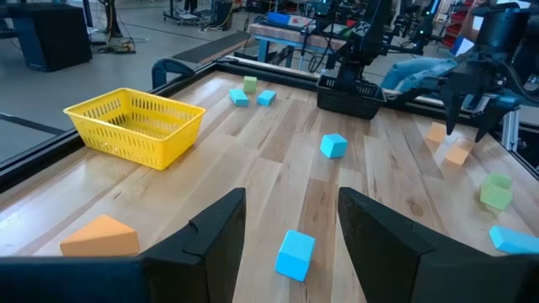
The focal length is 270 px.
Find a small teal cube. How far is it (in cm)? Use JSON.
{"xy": [296, 249], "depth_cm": 25.5}
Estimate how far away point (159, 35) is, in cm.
518.7
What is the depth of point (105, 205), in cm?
30.4
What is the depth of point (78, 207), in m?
0.298
